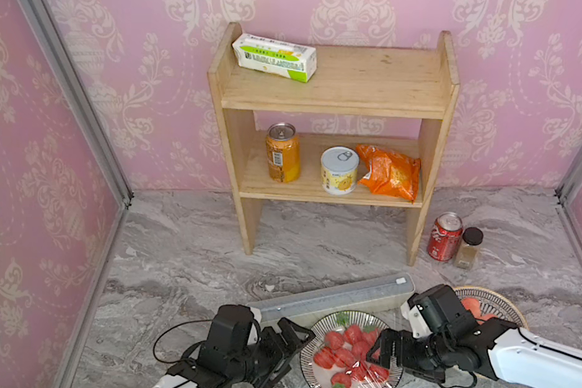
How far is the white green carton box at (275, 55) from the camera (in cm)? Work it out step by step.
Edges: (233, 45), (317, 65)
Actual span ~ 15.5 cm
Span in the image = sqrt((317 - 233)**2 + (65 - 45)**2) = 86 px
Focal length ~ 460 px
Distance = focal length * actual span / span in the image = 460 * 15.5 / 86 = 82.9 cm
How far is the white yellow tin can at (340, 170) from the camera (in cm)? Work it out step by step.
Edges: (340, 145), (340, 195)
Actual span ~ 9.9 cm
Span in the image = 195 - 145 = 50 px
Distance = focal length * actual span / span in the image = 460 * 9.9 / 50 = 91.1 cm
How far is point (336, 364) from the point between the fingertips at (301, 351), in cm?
8.2
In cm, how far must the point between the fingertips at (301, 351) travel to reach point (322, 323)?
9.7
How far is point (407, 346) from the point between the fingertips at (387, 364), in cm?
10.7
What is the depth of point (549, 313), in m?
1.002
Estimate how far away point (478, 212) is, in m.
1.194
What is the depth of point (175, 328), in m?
0.798
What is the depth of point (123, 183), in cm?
122.2
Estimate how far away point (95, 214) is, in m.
1.145
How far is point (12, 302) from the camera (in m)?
0.830
